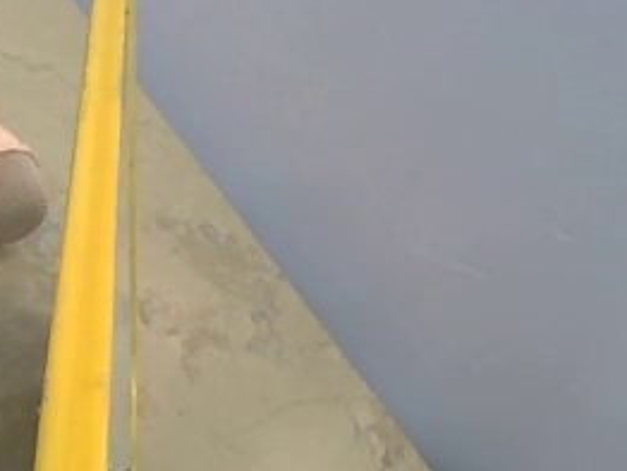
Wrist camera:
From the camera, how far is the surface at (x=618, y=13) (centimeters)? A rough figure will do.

69 centimeters

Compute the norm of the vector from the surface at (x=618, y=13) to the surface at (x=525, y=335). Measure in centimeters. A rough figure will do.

23 centimeters

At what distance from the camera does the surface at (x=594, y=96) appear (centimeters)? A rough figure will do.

70 centimeters

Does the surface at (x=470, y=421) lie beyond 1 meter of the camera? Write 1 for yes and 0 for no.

0

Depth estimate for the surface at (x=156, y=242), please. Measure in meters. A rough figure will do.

0.62 meters

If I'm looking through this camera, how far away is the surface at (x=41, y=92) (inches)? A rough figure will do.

25 inches

